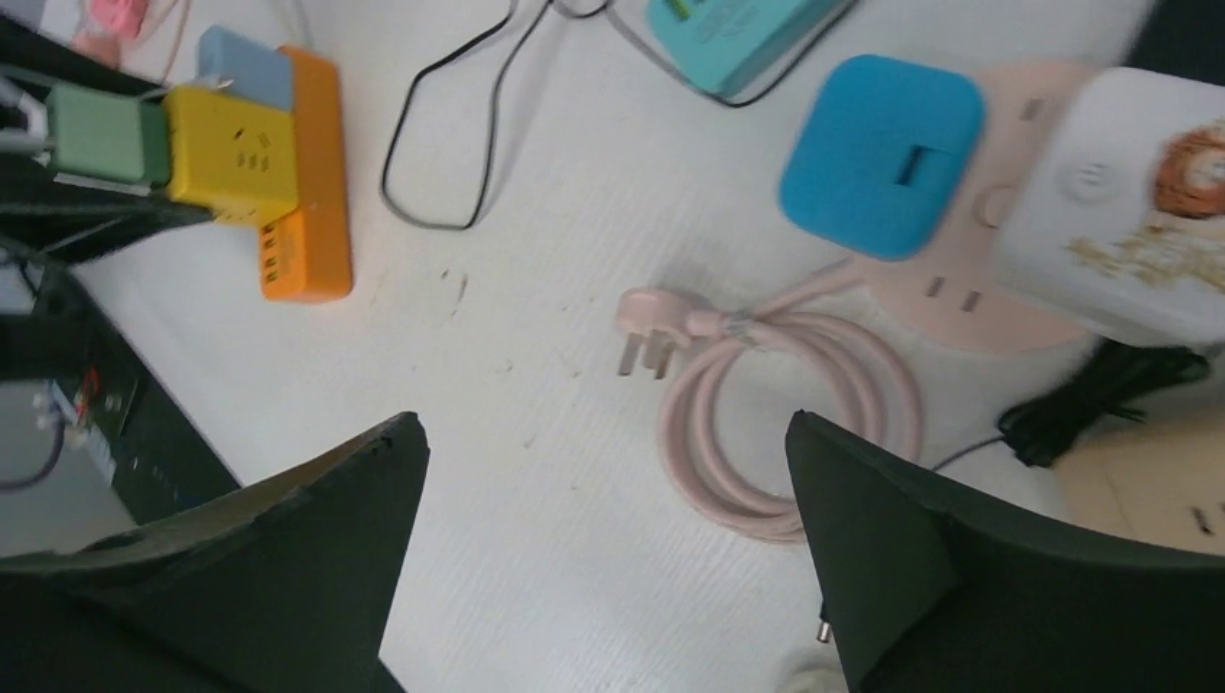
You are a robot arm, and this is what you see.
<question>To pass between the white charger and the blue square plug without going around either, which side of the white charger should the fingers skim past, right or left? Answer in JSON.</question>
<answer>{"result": "left"}</answer>
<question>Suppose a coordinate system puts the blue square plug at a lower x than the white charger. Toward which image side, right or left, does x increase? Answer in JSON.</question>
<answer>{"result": "right"}</answer>
